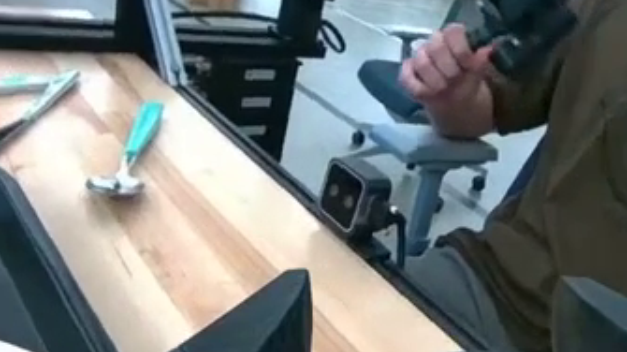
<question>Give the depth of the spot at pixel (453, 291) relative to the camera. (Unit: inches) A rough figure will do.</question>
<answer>30 inches</answer>
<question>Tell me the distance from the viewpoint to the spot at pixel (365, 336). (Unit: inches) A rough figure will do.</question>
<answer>14 inches</answer>
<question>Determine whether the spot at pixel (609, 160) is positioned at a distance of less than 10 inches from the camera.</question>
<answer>no</answer>
